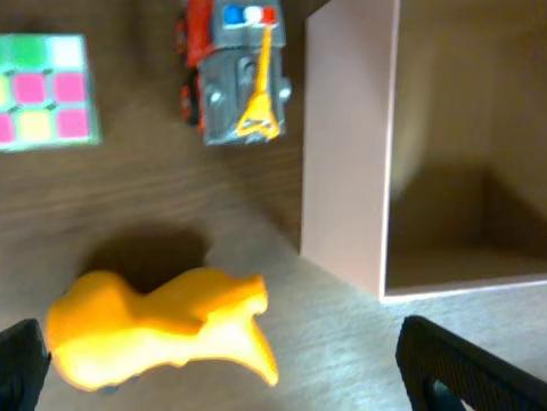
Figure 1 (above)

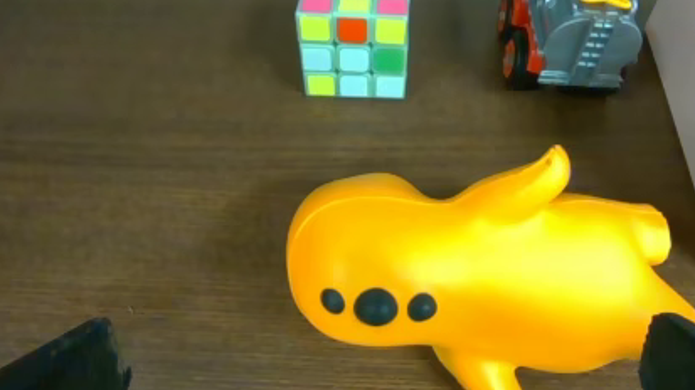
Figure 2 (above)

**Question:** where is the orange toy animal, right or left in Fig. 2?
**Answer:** Right

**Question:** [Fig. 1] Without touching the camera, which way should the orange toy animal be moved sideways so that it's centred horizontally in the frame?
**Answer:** Right

